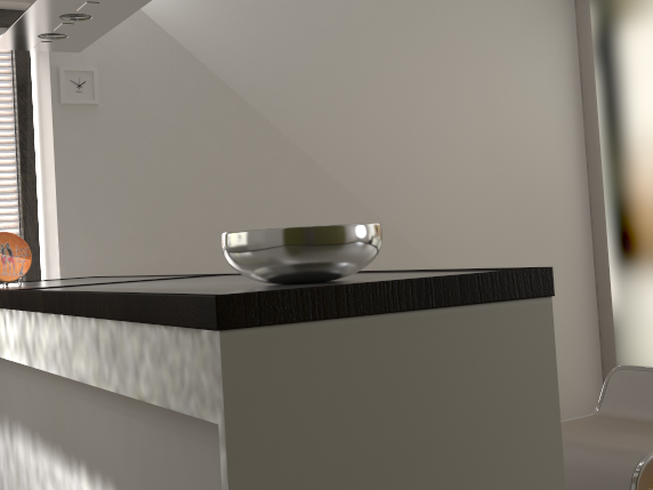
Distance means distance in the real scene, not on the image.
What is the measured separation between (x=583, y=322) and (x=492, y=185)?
1109 millimetres

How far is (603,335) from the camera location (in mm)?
6483

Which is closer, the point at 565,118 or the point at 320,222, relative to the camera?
the point at 320,222

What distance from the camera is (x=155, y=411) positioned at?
2.42m

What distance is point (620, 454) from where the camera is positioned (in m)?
2.10

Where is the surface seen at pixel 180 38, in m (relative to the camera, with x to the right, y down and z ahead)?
(-0.75, -1.07, 5.19)

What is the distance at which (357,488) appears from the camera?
5.35 feet

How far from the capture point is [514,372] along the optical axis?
1793 mm

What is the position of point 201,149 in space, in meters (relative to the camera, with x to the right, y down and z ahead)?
(-0.65, -0.50, 5.23)

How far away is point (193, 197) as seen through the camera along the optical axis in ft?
17.1

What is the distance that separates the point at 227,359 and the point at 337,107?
4208 mm

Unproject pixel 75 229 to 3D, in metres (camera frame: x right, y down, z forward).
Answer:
(-1.21, -0.08, 4.90)

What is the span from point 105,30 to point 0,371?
1428 mm

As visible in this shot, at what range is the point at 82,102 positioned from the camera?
4911 mm

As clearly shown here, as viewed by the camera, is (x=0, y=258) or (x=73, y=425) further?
(x=0, y=258)

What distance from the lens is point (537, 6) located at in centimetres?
636

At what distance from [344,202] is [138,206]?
1182mm

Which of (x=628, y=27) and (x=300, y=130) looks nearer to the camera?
(x=300, y=130)

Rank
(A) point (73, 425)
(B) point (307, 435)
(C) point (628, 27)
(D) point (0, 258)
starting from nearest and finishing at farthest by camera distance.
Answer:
(B) point (307, 435) → (A) point (73, 425) → (D) point (0, 258) → (C) point (628, 27)

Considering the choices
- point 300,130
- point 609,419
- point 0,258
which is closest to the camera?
point 609,419

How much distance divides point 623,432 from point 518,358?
2.02 ft

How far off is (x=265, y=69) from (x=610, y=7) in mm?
2308

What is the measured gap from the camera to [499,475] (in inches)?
69.6
